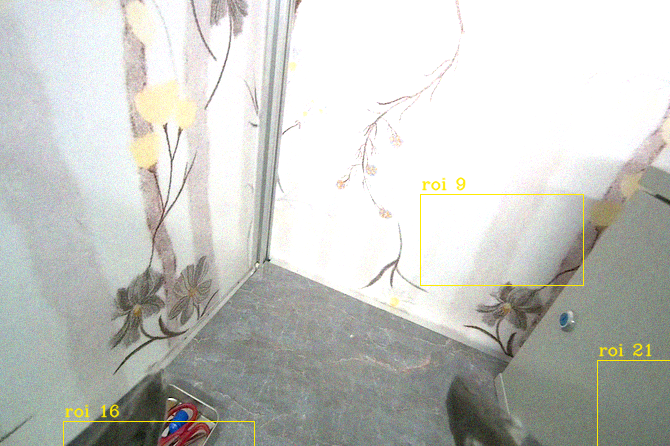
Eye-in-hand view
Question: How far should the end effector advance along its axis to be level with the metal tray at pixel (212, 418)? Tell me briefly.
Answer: 14.9 cm ahead.

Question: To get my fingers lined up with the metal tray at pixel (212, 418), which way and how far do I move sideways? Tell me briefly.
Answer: Just about 11.0 cm left.

